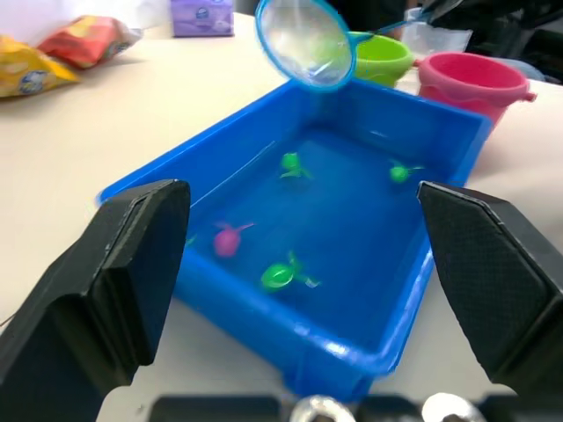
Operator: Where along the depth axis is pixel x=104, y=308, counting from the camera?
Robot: 5.7 cm
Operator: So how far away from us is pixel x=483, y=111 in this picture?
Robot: 35.7 cm
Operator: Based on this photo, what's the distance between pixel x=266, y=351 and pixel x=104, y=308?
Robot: 15.0 cm
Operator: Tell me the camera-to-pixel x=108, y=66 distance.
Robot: 55.6 cm
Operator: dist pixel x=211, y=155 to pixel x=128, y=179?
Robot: 8.2 cm
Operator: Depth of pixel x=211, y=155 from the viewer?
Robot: 28.6 cm
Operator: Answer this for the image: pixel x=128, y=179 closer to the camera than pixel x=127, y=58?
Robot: yes
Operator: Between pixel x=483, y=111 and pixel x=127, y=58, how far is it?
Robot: 55.4 cm
